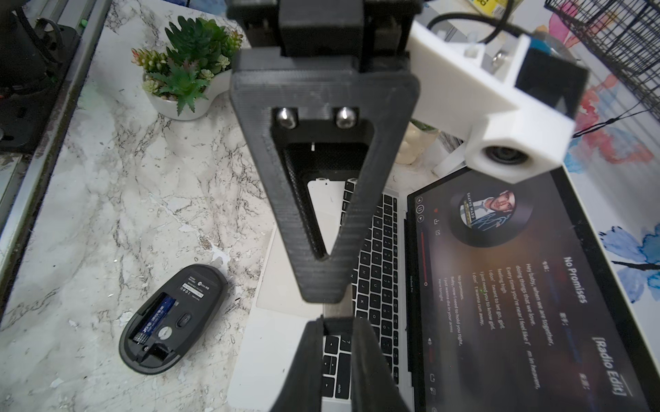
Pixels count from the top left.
Input: Give an estimate of the distance between the spot at pixel (433,248) and the spot at pixel (559,192). In centimetres, please. Just the number.
Output: 15.1
Input: Guess how far the spot at pixel (160,246) is from the lens. In centimetres, please. Just the number.
Output: 26.3
Input: Which is the more faraway one, the spot at pixel (441,227) or the spot at pixel (260,104)?
Output: spot at pixel (441,227)
Input: How far away does the spot at pixel (559,192) sit from the point where this was shot (centimetres)? Just the number.
Output: 23.9
